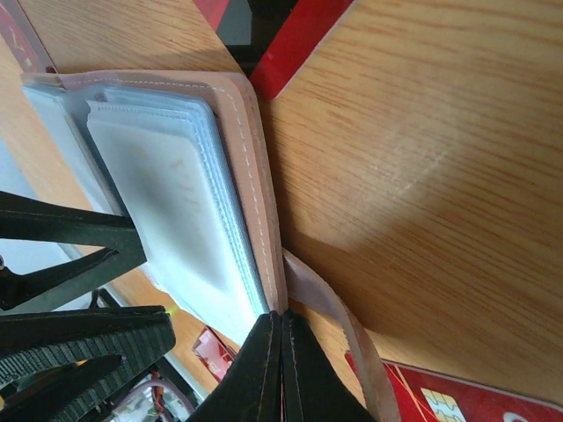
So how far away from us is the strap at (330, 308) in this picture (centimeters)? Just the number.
8.3
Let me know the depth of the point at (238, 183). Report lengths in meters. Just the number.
0.076
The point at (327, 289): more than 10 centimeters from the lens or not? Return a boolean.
false
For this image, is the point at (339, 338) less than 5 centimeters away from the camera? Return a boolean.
false
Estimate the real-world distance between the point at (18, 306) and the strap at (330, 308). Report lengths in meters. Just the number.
0.124
